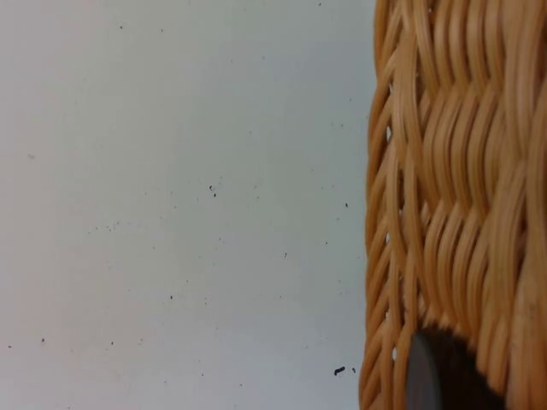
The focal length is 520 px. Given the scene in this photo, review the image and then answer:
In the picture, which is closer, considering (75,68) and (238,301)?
(75,68)

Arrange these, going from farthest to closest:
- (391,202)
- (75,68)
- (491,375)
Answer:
1. (75,68)
2. (391,202)
3. (491,375)

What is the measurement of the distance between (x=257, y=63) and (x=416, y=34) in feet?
0.62

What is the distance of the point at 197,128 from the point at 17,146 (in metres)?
0.08

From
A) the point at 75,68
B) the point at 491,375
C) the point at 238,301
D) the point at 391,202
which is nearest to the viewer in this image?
the point at 491,375

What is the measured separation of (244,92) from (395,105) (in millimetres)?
184

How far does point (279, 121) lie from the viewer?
0.29 meters

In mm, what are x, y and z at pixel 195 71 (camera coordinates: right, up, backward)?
(-42, 73, -268)

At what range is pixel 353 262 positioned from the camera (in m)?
0.33

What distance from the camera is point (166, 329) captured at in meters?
0.27

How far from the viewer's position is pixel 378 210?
0.12m

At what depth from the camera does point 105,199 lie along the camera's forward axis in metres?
0.25

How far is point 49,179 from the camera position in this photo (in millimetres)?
240

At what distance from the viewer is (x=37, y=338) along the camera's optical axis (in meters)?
0.24

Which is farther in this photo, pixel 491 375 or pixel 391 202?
pixel 391 202

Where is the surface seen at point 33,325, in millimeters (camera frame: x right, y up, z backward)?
(-111, -51, -242)

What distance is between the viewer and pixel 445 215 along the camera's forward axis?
10.2 centimetres

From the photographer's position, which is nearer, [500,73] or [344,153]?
[500,73]

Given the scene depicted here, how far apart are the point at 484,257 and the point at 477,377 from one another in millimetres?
21

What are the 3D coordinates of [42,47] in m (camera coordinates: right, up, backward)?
(-0.104, 0.074, -0.234)

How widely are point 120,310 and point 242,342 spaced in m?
0.07

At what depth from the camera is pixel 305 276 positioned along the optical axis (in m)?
0.32

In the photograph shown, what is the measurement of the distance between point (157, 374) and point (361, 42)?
22.3 centimetres
